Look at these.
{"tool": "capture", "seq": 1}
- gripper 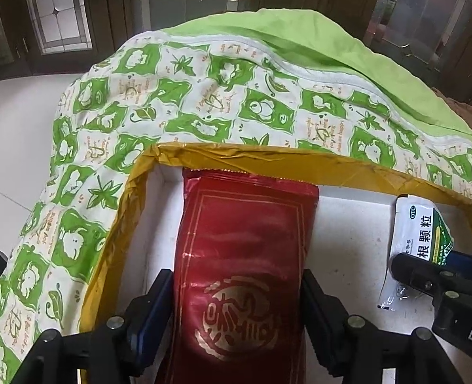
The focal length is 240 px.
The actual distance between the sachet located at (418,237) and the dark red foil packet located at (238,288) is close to 13cm.
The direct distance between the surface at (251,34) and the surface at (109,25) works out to 108cm.
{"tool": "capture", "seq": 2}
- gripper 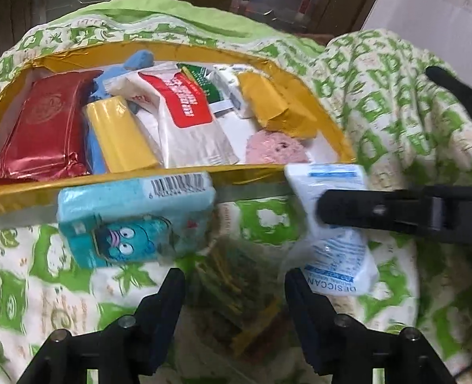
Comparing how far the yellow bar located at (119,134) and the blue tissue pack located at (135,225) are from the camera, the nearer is the blue tissue pack.
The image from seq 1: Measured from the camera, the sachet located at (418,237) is 13cm away.
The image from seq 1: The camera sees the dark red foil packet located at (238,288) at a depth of 10cm.
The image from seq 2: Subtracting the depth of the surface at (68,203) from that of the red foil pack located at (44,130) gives 5cm.
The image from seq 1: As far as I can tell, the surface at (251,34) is 21cm from the camera.
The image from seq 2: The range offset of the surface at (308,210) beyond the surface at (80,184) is 4cm.
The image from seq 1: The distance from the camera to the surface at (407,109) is 22cm.
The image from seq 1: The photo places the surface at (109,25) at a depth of 83cm.
